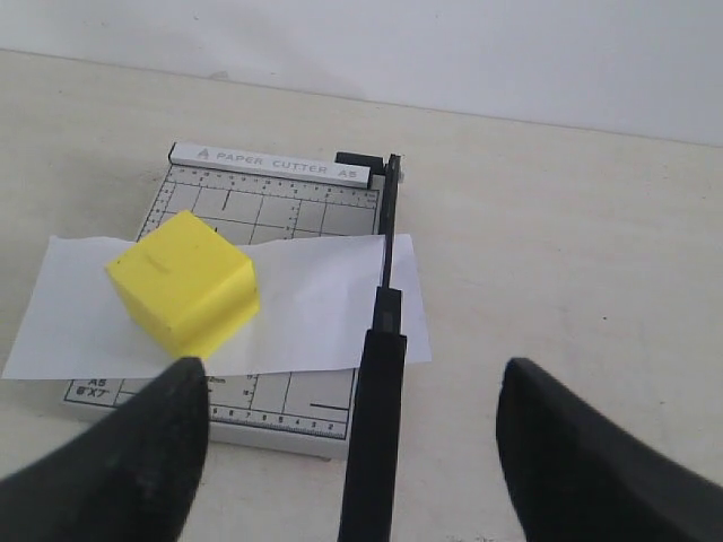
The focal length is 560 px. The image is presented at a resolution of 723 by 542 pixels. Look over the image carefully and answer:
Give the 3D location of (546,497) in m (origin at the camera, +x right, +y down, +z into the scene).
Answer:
(0.033, 0.044, 0.096)

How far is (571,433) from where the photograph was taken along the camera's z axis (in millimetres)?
88

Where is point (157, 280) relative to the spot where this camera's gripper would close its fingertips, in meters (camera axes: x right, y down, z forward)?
(-0.114, -0.011, 0.202)

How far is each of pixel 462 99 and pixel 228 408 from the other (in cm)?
37.6

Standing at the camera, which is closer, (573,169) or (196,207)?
(196,207)

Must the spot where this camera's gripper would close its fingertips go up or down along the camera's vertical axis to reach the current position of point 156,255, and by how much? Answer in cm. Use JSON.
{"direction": "up", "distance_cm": 2.5}

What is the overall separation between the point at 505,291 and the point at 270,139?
261 millimetres

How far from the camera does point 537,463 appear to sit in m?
0.100

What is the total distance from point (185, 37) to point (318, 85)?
0.448ft

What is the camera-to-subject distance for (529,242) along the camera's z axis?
1.564ft

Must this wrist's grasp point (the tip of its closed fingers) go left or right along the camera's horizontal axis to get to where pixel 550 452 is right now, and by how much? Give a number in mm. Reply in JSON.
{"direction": "right", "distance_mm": 33}

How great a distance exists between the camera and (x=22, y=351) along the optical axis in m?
0.354

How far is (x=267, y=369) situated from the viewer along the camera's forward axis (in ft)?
1.167

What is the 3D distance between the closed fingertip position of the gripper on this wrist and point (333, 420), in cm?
23.2

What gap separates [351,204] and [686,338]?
0.274 metres

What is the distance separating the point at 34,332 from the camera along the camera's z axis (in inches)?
14.30

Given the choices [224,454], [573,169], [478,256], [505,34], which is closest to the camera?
[224,454]

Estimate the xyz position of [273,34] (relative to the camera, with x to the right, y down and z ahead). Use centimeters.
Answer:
(-7.8, -19.6, 53.6)

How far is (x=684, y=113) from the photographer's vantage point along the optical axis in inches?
21.00

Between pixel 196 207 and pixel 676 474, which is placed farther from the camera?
pixel 196 207

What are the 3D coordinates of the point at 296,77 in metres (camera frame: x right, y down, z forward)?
(-0.061, -0.166, 0.572)

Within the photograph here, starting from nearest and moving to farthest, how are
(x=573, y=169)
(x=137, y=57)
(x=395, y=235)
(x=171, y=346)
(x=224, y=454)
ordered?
(x=171, y=346) → (x=224, y=454) → (x=395, y=235) → (x=573, y=169) → (x=137, y=57)

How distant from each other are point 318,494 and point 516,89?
1.312 ft

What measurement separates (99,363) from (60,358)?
0.082 ft

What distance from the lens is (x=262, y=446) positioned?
1.165 feet

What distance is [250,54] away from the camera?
1.833ft

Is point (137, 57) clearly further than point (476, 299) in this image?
Yes
